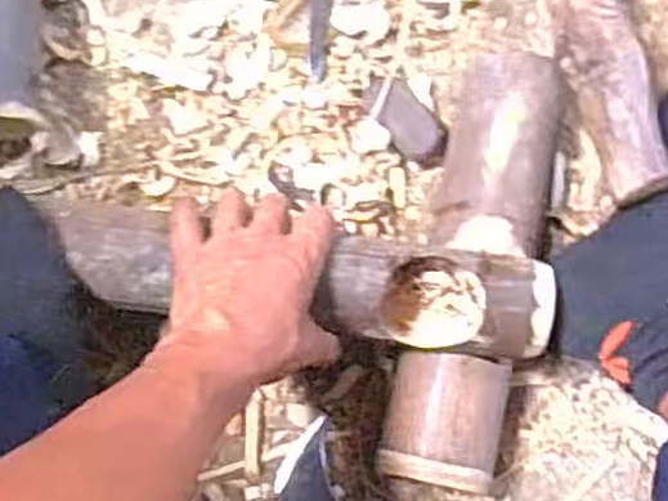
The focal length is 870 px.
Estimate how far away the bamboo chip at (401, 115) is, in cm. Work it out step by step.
Endpoints: (376, 80), (437, 160)
Physical span ~ 7.4 cm
Span in the image = sqrt((437 - 376)**2 + (160 - 80)**2) = 101 px
Distance from the camera = focal length * physical span / span in the image = 870 * 7.4 / 101 = 63.7 cm
